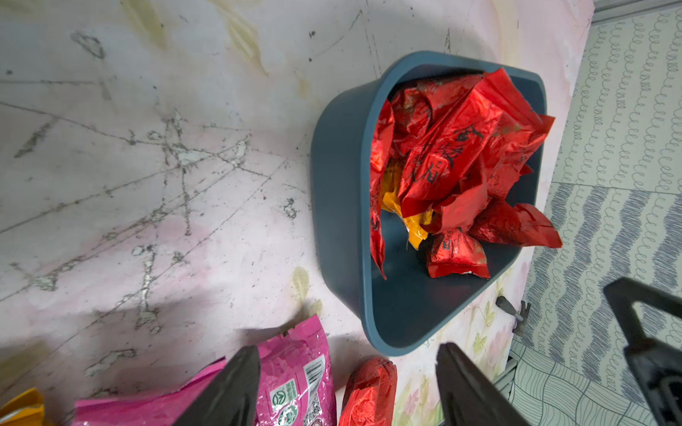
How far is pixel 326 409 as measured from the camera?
204 mm

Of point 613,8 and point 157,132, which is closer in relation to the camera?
point 157,132

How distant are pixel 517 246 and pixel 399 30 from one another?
0.23 meters

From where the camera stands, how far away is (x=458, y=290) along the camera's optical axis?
22.2 cm

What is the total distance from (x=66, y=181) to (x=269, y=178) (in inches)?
3.34

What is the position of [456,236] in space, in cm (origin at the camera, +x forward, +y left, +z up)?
(22.9, -10.0, -1.9)

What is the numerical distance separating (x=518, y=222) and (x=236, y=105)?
24.6 centimetres

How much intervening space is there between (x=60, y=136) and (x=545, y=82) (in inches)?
21.92

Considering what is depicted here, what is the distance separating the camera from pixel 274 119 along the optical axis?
0.16m

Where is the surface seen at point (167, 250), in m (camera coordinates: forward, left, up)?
(0.136, 0.086, -0.017)

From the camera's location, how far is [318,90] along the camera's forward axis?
0.17 metres

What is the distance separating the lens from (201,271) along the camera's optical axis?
0.485 ft

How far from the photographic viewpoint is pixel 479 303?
407mm

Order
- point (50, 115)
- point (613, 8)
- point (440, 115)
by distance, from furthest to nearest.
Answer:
point (613, 8), point (440, 115), point (50, 115)

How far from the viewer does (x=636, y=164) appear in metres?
0.49

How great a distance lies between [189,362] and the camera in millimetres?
153

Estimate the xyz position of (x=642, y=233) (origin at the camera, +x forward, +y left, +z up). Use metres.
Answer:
(0.477, -0.557, -0.035)

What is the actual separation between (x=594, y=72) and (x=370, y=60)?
2.176ft

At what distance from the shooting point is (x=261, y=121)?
152mm

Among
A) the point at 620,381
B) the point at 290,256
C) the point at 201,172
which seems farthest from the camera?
the point at 620,381

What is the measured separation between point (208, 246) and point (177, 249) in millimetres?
14

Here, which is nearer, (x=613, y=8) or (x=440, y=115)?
(x=440, y=115)
